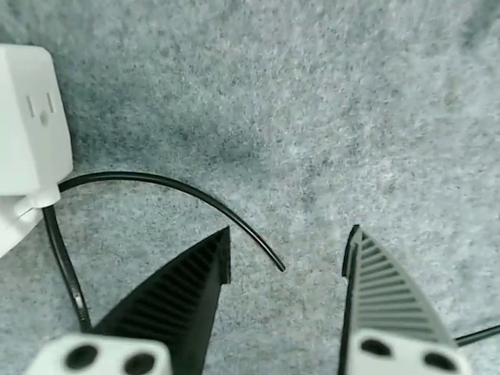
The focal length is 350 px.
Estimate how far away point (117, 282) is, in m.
0.17
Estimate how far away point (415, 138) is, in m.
0.14
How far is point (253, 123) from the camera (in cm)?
14.1
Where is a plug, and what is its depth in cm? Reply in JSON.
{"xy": [35, 142], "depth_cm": 11.7}
